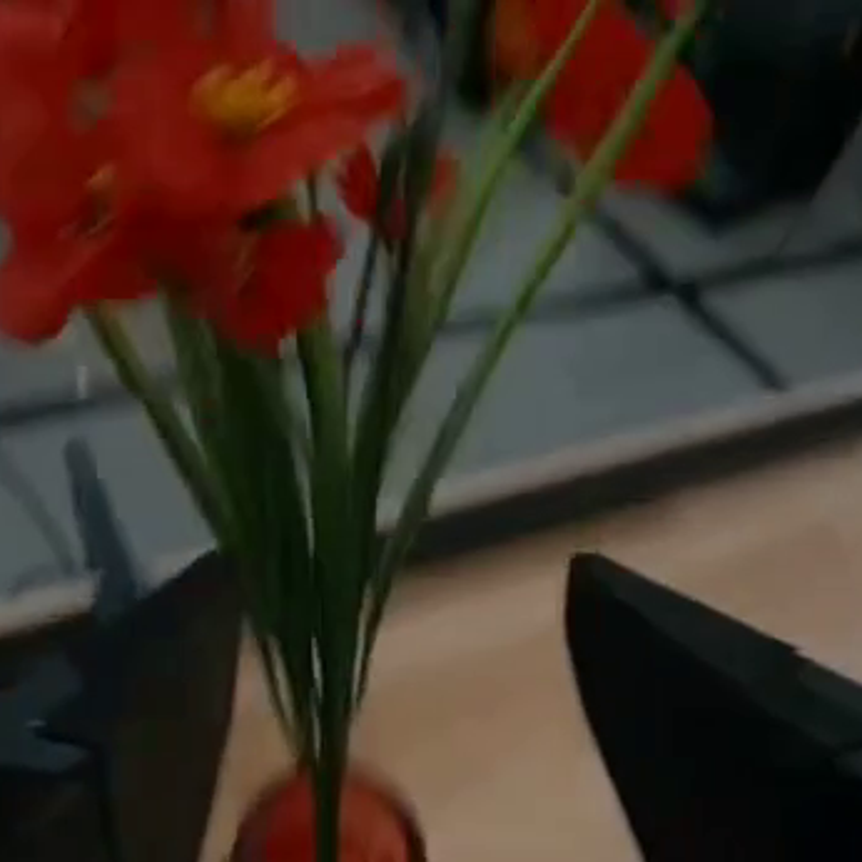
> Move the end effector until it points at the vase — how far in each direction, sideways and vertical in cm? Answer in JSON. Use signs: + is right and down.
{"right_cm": -0.1, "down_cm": 8.4}
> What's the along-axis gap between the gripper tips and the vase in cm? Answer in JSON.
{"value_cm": 3.9}
